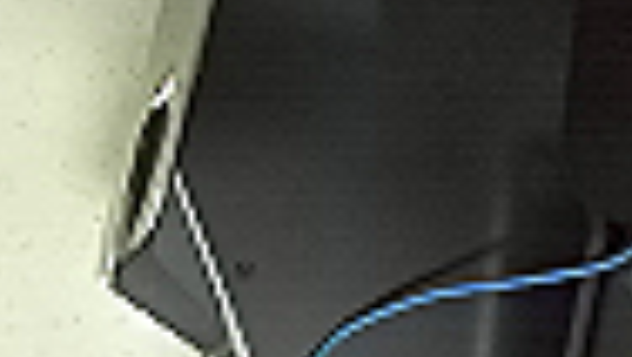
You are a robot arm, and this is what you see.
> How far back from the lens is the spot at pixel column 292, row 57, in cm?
32.6 cm or so.
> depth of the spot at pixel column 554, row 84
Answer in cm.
Close to 36.2 cm.
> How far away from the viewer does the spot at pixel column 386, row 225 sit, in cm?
I'd say 32.9 cm.
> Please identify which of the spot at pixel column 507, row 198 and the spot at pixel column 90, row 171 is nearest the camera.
The spot at pixel column 507, row 198, I think.
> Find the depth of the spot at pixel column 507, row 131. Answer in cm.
About 35.0 cm from the camera.
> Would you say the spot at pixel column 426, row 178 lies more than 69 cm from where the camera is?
No.
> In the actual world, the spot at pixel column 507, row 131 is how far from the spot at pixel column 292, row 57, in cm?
Just about 13.3 cm.
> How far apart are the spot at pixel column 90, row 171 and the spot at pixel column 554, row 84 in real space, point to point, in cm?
Somewhere around 43.5 cm.
